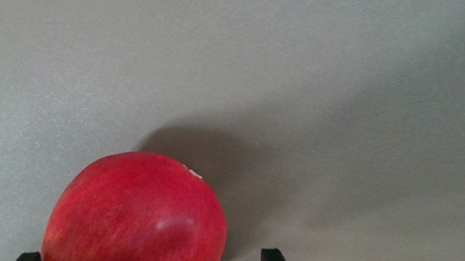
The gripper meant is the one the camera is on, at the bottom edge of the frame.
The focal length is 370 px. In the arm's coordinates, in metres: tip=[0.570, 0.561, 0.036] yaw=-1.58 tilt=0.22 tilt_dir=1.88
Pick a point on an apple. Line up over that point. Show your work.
Apple: pixel (131, 245)
Where the gripper would land: (153, 256)
Error right in the image ≈ 0.002 m
Error up in the image ≈ 0.024 m
Image right, in the arm's axes = (cos(yaw), sin(yaw)) = (cos(-1.58), sin(-1.58)) = (-0.009, -1.000)
Image up, in the arm's axes = (-sin(yaw), cos(yaw)) = (1.000, -0.009)
Move = error right × image right + error up × image up = 0.002 × (-0.009, -1.000) + 0.024 × (1.000, -0.009) = (0.024, -0.002) m
Goal = tip + move = (0.570, 0.561) + (0.024, -0.002) = (0.594, 0.559) m
Length of the move = √(0.024² + (-0.002)²) = 0.024 m
Lined up before moving (within 0.02 m)? 0.024 ≥ 0.02, so no
